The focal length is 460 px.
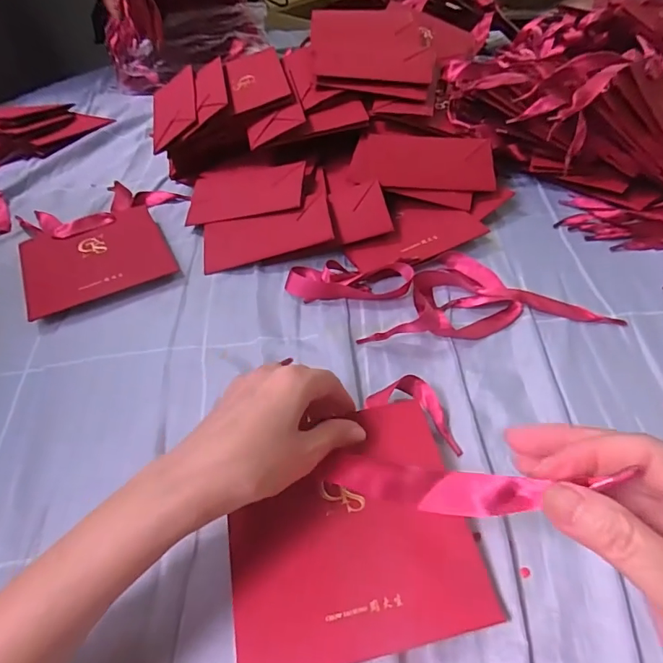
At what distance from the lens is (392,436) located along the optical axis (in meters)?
0.312

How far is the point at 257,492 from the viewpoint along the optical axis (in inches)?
8.77

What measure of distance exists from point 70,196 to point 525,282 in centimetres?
56.7

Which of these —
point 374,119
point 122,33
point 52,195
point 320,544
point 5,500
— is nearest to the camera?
point 320,544

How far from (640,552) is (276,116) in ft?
1.720

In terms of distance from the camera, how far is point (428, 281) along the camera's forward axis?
17.72 inches

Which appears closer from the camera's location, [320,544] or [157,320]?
[320,544]

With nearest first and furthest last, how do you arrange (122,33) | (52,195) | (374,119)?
(374,119), (52,195), (122,33)

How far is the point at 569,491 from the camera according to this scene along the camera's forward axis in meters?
0.176

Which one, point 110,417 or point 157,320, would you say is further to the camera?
point 157,320

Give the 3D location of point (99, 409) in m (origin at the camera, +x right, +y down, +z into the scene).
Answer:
(-0.181, 0.061, 0.361)

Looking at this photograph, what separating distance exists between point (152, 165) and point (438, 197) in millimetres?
428

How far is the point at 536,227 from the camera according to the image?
0.507 meters

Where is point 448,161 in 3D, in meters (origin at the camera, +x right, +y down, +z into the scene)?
(0.131, -0.190, 0.516)

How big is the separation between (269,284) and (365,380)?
0.499 ft

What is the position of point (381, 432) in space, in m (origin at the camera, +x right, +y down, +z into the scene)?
(0.034, 0.068, 0.314)

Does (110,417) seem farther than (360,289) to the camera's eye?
No

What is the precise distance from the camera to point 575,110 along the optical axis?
0.495 meters

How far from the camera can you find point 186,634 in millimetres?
256

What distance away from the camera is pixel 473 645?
0.246 m

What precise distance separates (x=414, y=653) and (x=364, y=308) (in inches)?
10.57

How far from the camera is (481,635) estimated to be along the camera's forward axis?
0.249 metres

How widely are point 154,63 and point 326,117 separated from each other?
1.461 ft
